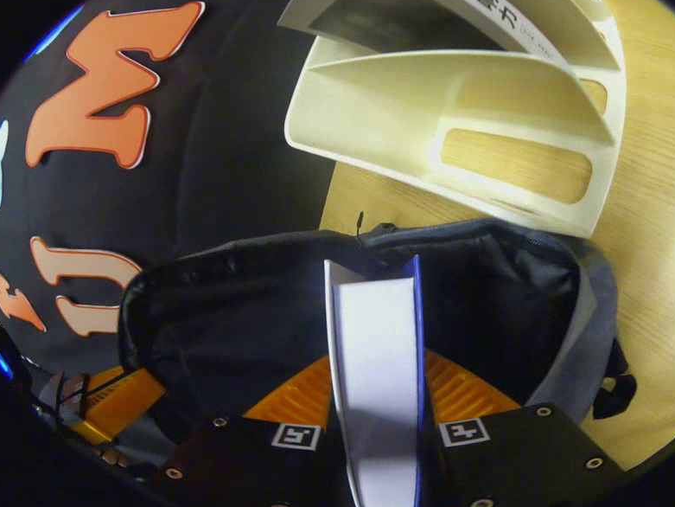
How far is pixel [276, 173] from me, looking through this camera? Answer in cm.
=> I'd say 53.3 cm.
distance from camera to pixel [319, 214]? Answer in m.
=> Maybe 0.641 m.
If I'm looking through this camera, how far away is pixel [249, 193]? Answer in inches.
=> About 21.4 in.
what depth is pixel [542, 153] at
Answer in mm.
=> That's 171 mm.
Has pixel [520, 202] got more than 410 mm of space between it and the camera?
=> No.
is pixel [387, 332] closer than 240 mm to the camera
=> Yes.
